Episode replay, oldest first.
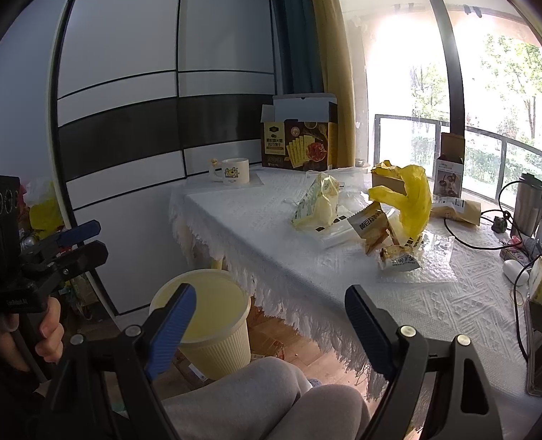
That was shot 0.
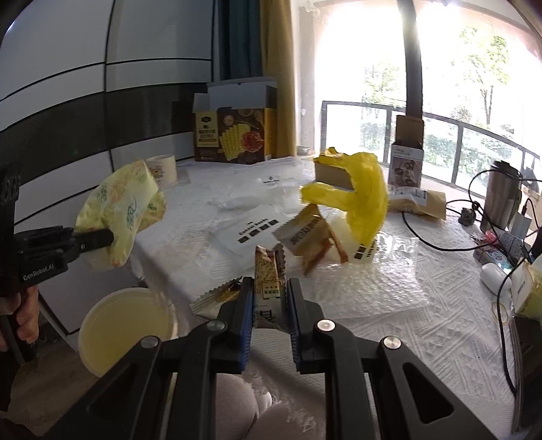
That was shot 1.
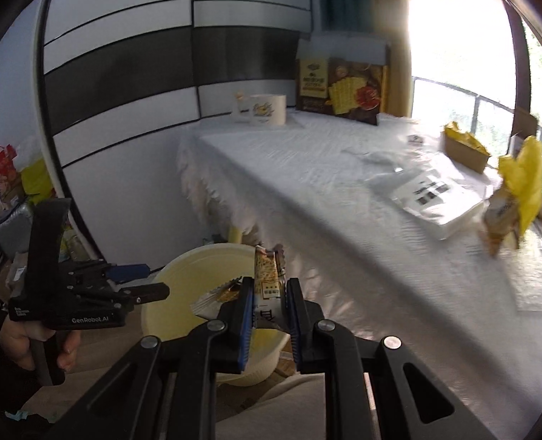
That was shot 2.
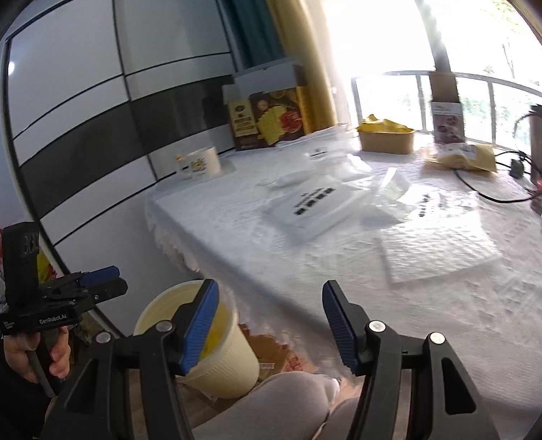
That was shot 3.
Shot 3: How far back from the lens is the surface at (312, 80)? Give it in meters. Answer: 0.677 metres.
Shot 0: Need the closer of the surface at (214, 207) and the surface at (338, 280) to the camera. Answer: The surface at (338, 280).
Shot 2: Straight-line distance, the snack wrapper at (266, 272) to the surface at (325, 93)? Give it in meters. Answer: 0.745 metres.
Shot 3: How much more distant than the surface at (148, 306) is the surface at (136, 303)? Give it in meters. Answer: 0.443 metres.
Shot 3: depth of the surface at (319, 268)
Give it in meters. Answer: 0.208 metres.
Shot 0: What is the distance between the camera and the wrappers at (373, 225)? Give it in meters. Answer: 0.311 metres.
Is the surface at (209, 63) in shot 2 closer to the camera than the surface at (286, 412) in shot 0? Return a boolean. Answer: False
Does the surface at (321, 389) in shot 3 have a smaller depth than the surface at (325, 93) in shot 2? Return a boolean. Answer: True
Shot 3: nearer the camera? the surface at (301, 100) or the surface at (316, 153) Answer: The surface at (316, 153).
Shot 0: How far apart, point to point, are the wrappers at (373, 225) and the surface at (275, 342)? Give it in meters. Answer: 0.484 metres.
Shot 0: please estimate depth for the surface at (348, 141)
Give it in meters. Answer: 0.839 metres.
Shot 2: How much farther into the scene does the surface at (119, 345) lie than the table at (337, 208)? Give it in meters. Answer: 0.454 metres.
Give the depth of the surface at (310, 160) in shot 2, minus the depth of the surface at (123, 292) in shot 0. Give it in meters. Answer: -0.555 metres.
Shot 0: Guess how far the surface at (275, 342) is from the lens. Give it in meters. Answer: 0.596 metres.
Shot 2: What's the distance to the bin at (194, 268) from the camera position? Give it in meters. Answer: 0.368 metres.
